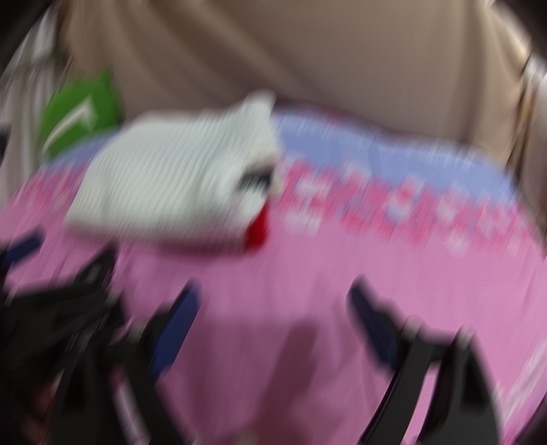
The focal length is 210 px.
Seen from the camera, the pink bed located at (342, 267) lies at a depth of 16.0 cm.
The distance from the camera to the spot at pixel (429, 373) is 9.9 cm.
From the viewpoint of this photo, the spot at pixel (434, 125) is 36.3 cm away.
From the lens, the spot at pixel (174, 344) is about 7.7 cm away.
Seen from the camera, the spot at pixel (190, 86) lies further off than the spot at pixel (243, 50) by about 9.9 cm.
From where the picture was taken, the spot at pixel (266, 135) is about 17.0 cm away.
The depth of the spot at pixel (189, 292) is 10.3 cm.
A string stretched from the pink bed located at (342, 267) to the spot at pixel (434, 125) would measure 49.2 cm.
